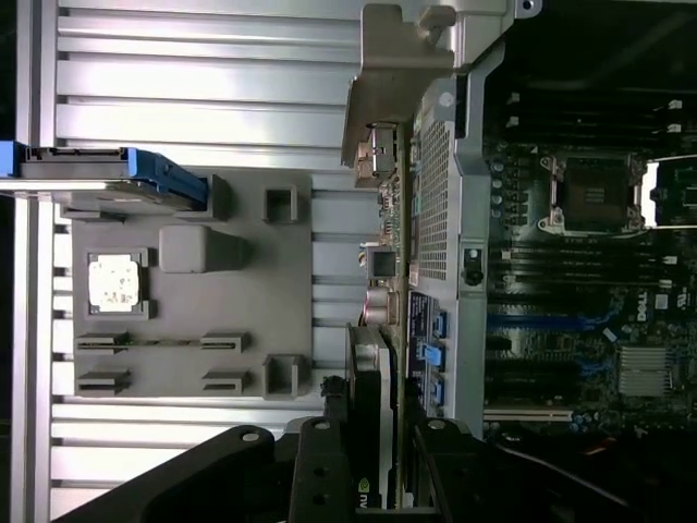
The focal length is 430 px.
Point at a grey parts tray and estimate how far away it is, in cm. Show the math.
Location: (225, 331)
Edge pixels: (74, 283), (310, 283)
Size in the image = 310 − 74 = 236 px
Real size ≈ 21.6 cm
Distance from the camera = focal length × real size ÷ size in the image = 430 × 21.6 ÷ 236 = 39.4 cm
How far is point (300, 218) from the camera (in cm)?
39.6
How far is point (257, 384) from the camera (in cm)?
39.8
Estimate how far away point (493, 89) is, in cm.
37.8
